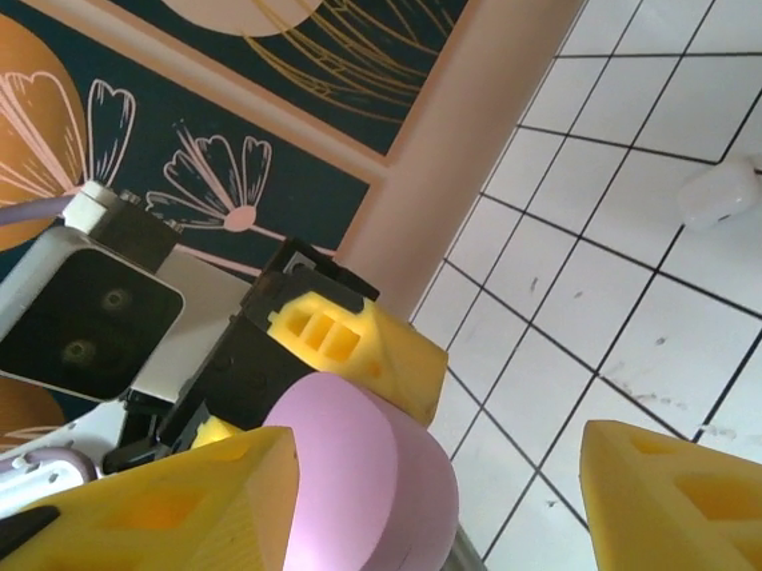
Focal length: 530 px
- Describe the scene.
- A tilted close-up shows yellow gripper fingers near a smooth, rounded object in light purple. Behind it is other robotic equipment with yellow and black parts, in front of a dark panel with floral designs. To the right is a white surface with a black grid, some small marks and a small whitish object.
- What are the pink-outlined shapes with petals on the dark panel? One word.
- Flowers
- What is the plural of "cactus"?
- Cacti or cactuses
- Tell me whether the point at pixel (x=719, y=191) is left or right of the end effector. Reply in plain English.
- From what I can see, right.
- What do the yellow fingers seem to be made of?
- They seem to be made of plastic.
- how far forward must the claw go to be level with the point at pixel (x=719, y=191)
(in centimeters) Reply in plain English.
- The point at pixel (x=719, y=191) is 31.2 cm ahead.
